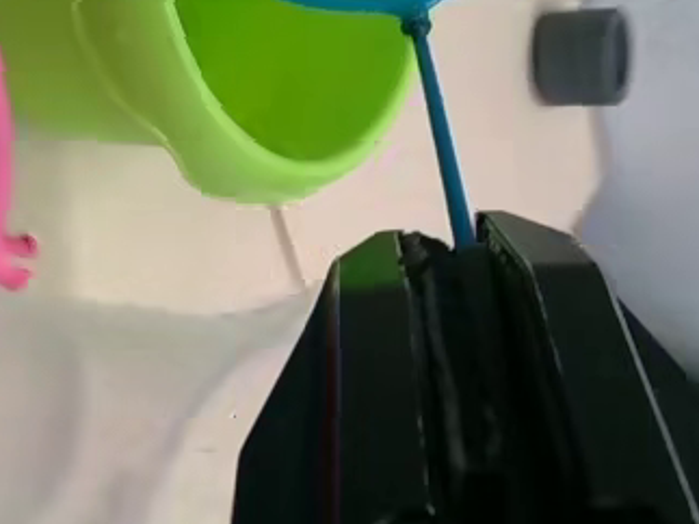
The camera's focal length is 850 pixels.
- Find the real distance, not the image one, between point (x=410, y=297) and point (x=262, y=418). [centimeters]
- 1.6cm.
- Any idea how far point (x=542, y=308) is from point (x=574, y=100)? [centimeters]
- 53.0cm.
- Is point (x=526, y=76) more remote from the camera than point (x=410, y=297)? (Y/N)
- Y.
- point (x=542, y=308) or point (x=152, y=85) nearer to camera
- Point (x=542, y=308).
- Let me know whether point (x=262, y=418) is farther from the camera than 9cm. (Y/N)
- N.
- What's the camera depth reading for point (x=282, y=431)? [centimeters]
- 6.4cm.
